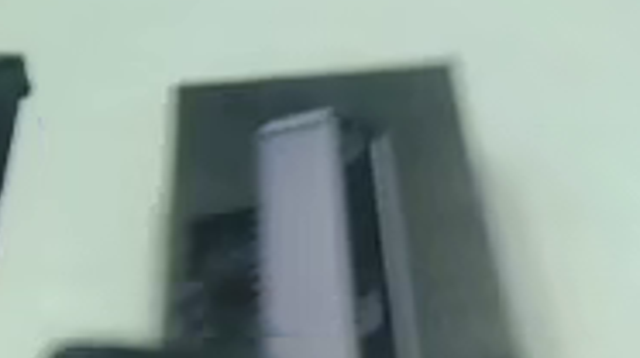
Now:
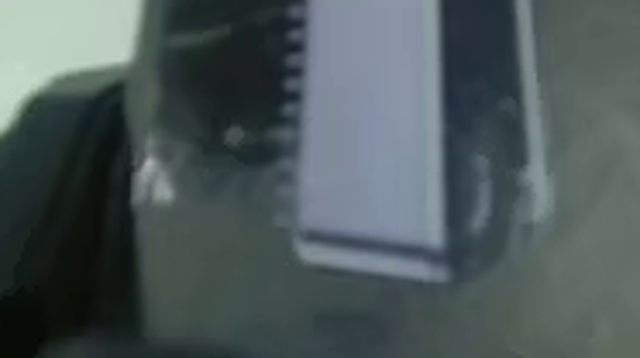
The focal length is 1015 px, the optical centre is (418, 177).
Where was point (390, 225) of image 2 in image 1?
out of view
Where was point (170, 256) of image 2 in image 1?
out of view
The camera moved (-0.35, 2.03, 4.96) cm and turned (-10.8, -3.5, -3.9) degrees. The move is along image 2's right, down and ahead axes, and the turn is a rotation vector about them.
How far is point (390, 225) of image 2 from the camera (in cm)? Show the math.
In image 1: out of view, so can't triangulate
Estimated depth ~ 8.3 cm
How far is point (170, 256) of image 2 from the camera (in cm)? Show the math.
In image 1: out of view, so can't triangulate
Estimated depth ~ 8.4 cm
